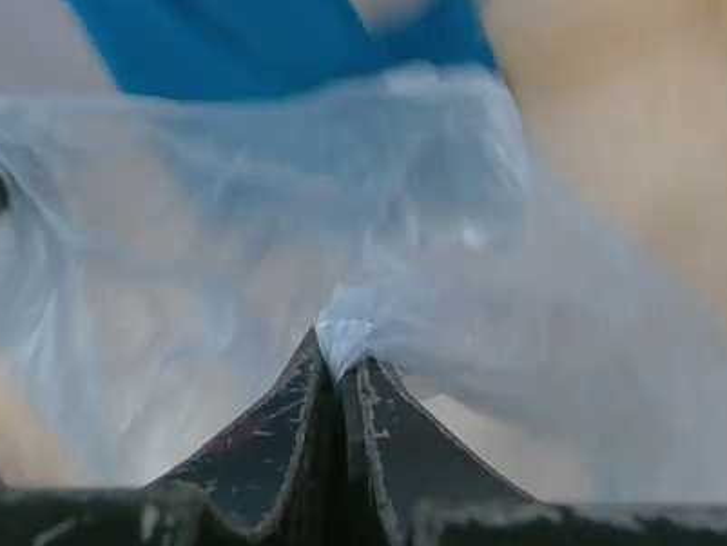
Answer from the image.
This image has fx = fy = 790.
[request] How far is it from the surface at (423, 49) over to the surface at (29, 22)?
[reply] 16 in
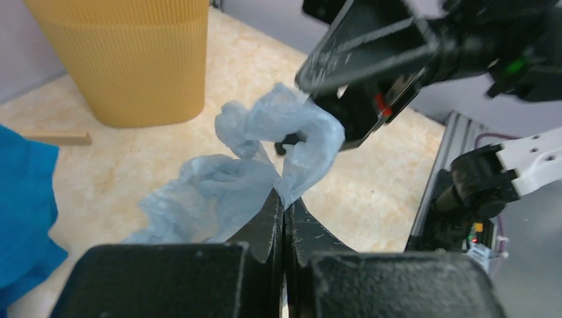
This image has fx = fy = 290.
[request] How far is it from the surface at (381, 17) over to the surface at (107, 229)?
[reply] 17 in
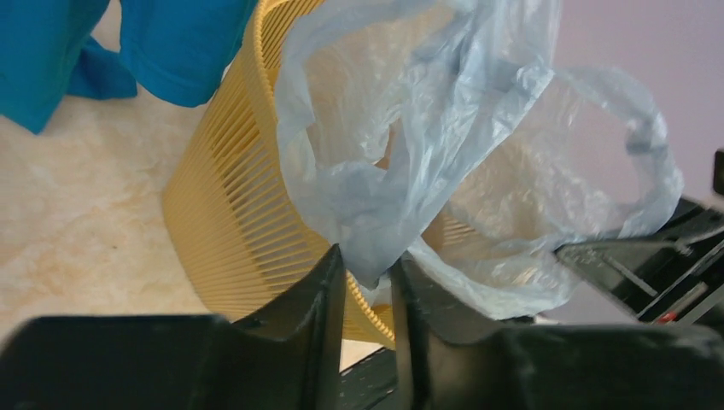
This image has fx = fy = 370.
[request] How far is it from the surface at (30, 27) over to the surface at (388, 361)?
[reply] 21 in
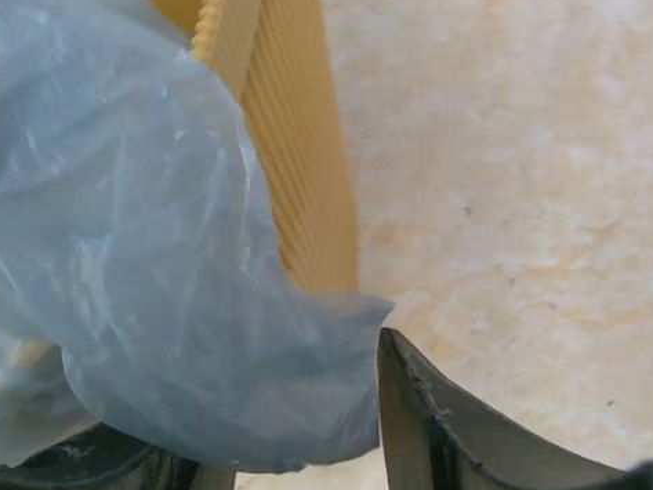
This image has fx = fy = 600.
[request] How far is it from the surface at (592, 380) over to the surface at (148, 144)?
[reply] 13 in
